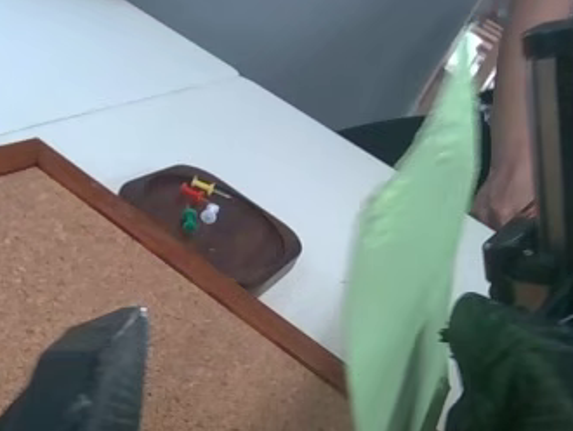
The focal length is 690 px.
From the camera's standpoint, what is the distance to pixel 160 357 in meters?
0.26

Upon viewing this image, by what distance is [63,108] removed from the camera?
431 mm

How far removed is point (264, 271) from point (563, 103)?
0.25 m

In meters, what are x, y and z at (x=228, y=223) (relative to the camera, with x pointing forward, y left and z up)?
(0.391, 0.033, -0.005)

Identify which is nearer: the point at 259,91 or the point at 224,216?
the point at 224,216

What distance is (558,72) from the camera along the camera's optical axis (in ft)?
0.40

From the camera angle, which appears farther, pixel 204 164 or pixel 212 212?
pixel 204 164

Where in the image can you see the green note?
(408, 299)

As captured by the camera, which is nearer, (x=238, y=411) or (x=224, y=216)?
(x=238, y=411)

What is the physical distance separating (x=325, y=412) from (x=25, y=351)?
0.408 feet

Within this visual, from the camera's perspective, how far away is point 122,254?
31.1 cm

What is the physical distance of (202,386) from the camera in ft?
0.86

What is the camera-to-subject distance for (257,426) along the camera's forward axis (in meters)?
0.26

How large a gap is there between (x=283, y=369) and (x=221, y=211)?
0.13 metres

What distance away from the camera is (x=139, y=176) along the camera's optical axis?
0.40 meters

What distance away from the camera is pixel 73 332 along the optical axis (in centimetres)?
8.8

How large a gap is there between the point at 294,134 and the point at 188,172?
220mm

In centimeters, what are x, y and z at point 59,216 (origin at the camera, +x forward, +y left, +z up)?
(31.3, 10.5, -0.1)
